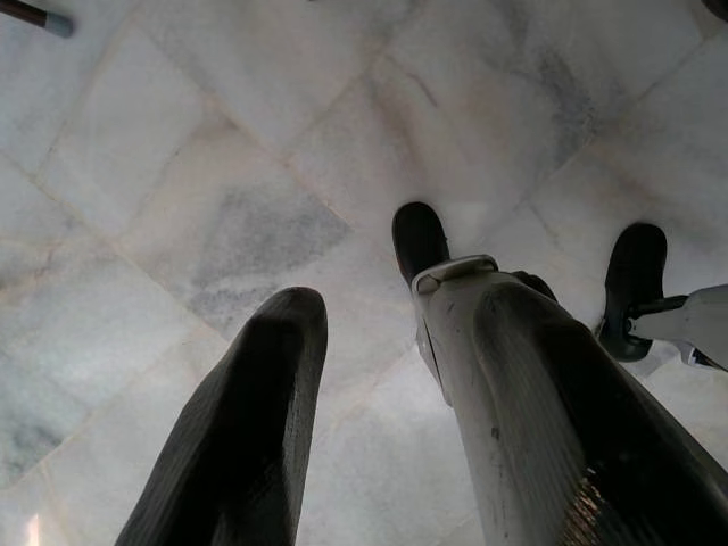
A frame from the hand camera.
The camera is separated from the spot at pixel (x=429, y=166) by 64 cm.
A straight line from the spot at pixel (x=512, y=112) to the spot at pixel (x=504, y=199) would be 12 cm long.
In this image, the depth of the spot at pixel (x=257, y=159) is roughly 65 cm.
